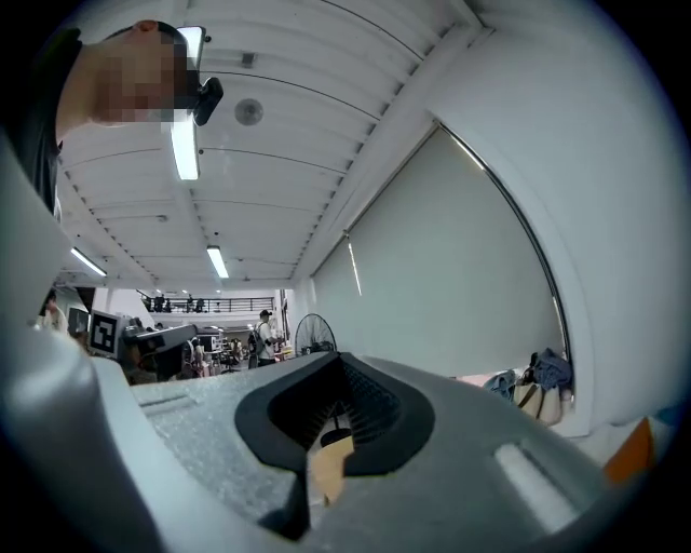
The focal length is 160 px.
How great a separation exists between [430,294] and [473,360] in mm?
580

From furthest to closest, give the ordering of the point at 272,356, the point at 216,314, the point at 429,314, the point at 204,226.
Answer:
the point at 216,314 > the point at 272,356 > the point at 204,226 > the point at 429,314

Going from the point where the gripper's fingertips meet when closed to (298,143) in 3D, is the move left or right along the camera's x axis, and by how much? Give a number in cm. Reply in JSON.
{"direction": "left", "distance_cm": 42.3}

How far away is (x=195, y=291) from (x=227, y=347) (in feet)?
5.975

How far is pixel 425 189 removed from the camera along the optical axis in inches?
47.21

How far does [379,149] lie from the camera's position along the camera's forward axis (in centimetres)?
126.2

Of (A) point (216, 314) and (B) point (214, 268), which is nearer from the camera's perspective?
(B) point (214, 268)

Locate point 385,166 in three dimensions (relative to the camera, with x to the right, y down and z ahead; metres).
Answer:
(0.398, -1.043, 1.395)

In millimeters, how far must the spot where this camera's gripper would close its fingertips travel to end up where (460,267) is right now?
1216

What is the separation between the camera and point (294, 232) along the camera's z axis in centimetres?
254.4

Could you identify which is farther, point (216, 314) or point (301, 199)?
point (216, 314)

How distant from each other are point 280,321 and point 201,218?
321.7cm

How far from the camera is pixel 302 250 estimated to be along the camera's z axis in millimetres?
3114

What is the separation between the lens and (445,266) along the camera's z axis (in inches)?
43.57

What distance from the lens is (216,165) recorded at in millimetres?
1200

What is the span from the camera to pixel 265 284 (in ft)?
12.598

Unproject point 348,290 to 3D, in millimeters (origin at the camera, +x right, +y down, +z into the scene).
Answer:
(50, 203, 2259)

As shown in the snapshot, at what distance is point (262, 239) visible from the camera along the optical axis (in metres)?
2.497

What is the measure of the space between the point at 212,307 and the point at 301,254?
10.396ft

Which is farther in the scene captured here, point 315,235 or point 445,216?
point 315,235

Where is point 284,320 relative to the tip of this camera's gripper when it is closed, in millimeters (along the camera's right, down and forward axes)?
(-1607, 1156, 4101)

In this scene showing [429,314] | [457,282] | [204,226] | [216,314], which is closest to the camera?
[457,282]

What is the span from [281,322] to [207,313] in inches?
86.56

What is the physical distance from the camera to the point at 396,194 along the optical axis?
1474 mm

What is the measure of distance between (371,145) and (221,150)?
4.613 ft

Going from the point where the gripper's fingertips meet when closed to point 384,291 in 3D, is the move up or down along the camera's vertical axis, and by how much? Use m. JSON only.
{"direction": "down", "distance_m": 0.109}

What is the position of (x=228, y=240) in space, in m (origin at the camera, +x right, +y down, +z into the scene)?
(-1.847, -0.557, 2.279)
